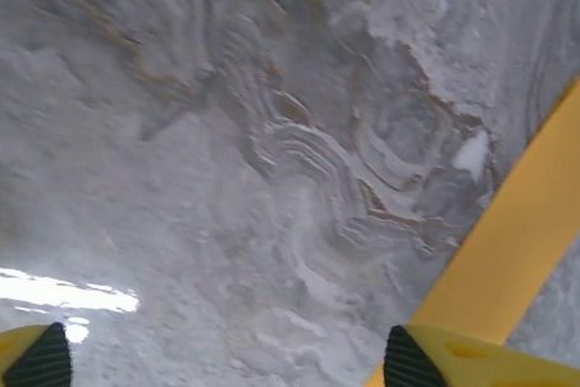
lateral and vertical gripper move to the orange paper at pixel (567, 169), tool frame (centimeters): right: 16.2, then down: 3.3
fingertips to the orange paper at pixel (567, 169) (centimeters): 21.9
